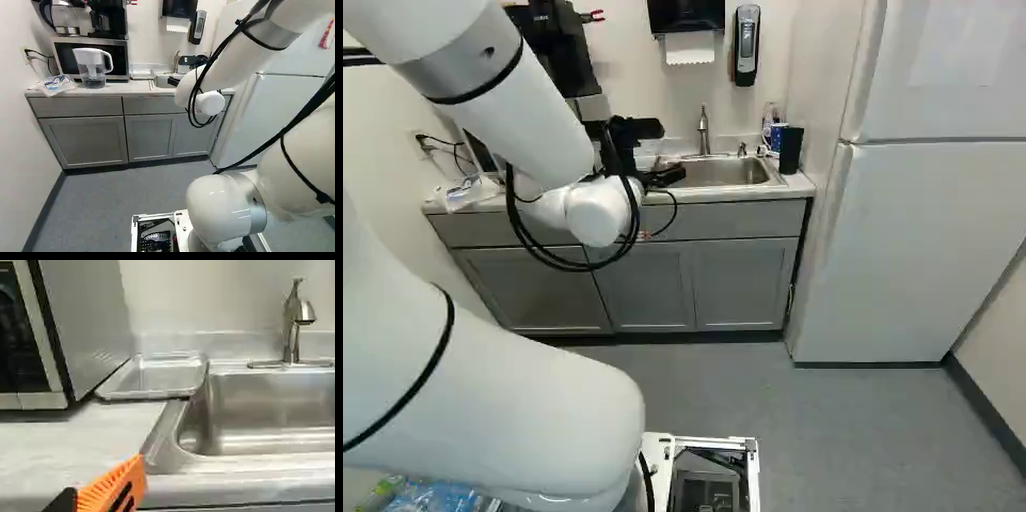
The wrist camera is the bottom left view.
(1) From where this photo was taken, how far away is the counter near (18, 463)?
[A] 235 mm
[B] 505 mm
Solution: B
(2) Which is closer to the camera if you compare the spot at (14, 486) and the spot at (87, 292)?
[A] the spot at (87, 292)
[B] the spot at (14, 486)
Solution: B
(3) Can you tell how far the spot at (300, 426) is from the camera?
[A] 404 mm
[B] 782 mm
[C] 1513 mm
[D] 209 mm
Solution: B
